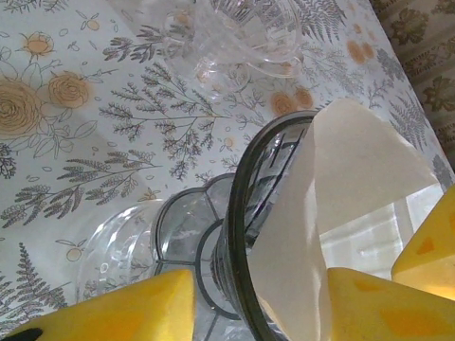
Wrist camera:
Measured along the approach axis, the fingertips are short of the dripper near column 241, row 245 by 14 mm.
